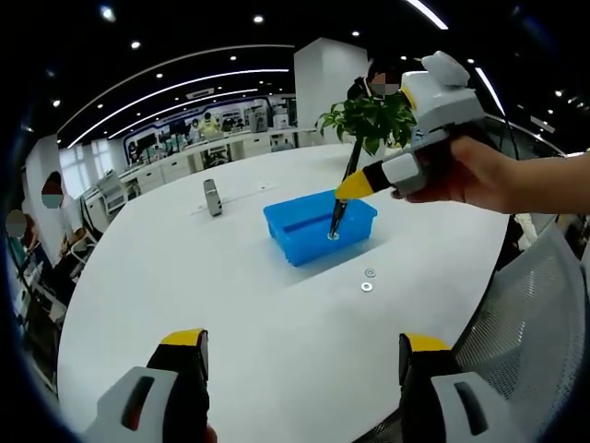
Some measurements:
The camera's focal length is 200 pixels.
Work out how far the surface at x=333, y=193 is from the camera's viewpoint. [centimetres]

39.0 centimetres

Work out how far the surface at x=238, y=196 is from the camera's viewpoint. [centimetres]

53.5 centimetres

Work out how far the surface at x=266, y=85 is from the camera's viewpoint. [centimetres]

376.2 centimetres

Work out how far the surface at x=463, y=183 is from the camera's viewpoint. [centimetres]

14.2 centimetres

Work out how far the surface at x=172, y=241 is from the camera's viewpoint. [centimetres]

36.8 centimetres

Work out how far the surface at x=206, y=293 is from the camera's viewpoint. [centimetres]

25.2 centimetres

